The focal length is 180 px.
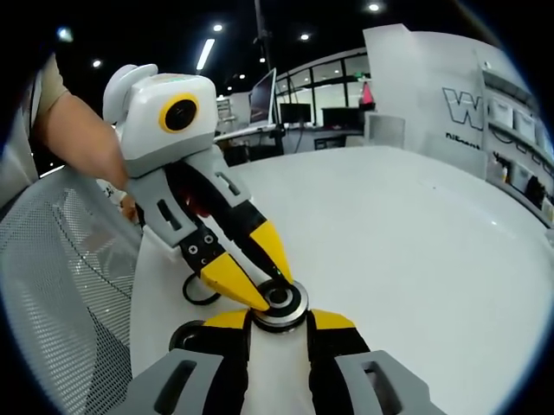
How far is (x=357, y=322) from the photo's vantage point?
11.4 centimetres

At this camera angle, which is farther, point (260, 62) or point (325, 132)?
point (260, 62)

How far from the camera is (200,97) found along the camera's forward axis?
0.076 meters

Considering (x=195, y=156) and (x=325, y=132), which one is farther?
(x=325, y=132)

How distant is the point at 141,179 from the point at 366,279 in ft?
0.653

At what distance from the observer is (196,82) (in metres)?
0.071

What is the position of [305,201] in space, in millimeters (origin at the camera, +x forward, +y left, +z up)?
(298, -44, 30)

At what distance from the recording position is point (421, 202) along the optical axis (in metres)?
0.269

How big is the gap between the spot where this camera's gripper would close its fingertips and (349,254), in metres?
0.092

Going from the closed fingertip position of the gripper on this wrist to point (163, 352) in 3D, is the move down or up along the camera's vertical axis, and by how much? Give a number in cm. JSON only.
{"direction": "down", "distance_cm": 4.3}

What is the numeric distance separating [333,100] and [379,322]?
3620 mm

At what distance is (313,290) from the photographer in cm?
14.7

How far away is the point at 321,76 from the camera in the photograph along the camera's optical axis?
2.652 metres

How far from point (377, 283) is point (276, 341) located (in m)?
0.102

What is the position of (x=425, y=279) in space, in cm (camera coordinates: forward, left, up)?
(13.3, -14.7, -6.0)

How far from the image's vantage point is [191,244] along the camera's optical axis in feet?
0.339

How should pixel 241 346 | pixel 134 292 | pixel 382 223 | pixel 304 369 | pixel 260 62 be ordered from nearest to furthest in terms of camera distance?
pixel 241 346 → pixel 304 369 → pixel 134 292 → pixel 382 223 → pixel 260 62

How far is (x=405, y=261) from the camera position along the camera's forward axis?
0.523ft

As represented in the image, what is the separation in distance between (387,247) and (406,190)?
0.222 m

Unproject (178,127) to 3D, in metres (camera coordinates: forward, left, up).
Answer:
(0.078, 0.054, 0.049)

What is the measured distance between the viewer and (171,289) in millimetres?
152

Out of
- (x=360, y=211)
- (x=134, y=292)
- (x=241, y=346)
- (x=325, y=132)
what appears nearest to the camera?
(x=241, y=346)

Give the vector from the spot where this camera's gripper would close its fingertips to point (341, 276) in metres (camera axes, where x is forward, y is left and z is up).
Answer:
(0.032, -0.054, 0.009)

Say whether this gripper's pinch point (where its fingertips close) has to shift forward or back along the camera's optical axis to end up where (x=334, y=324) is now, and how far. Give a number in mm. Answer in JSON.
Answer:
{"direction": "back", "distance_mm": 45}

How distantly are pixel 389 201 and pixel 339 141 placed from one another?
6.105 ft

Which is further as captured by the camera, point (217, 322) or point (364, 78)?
point (364, 78)

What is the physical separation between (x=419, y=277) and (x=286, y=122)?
2415 millimetres
